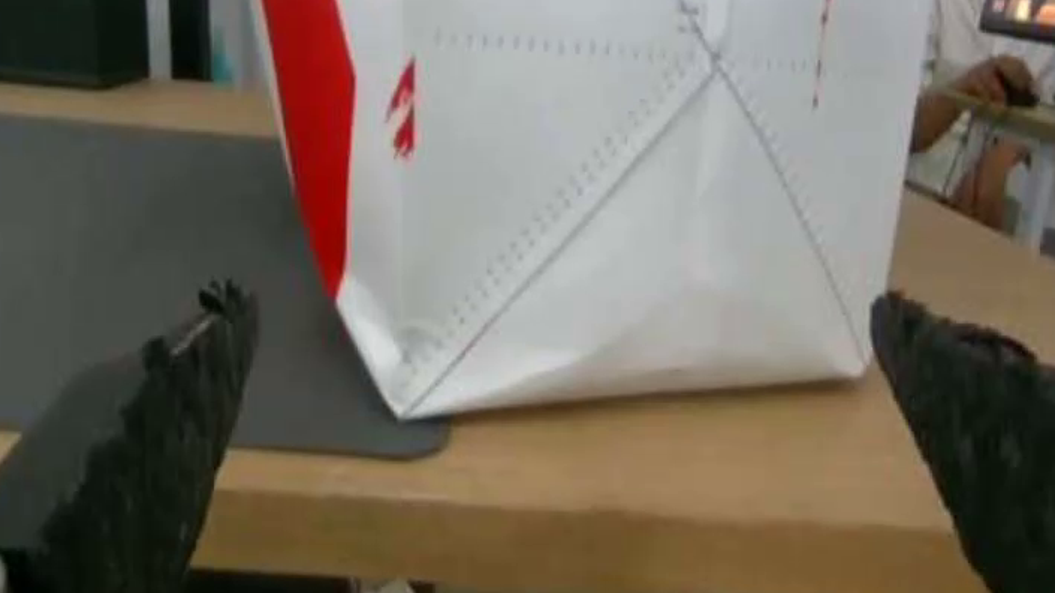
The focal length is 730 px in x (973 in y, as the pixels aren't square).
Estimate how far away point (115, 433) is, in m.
0.084
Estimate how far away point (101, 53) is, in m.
0.723
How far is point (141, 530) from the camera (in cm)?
8.8
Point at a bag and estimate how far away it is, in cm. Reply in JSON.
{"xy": [593, 21], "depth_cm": 22.1}
